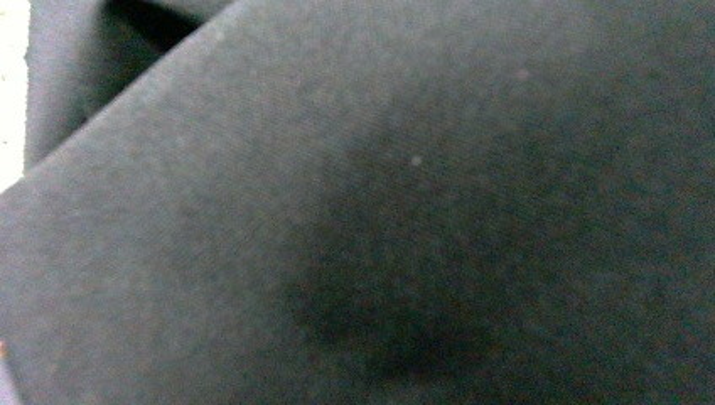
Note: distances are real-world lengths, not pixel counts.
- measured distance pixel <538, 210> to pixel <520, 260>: 0.008 meters
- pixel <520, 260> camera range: 0.056 meters
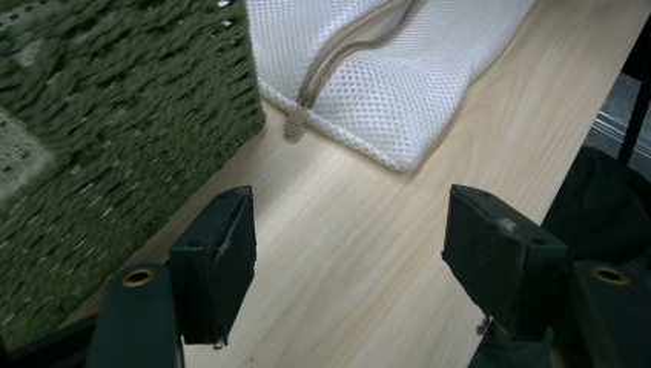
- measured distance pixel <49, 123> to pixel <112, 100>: 0.019 meters
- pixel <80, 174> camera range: 0.114 meters
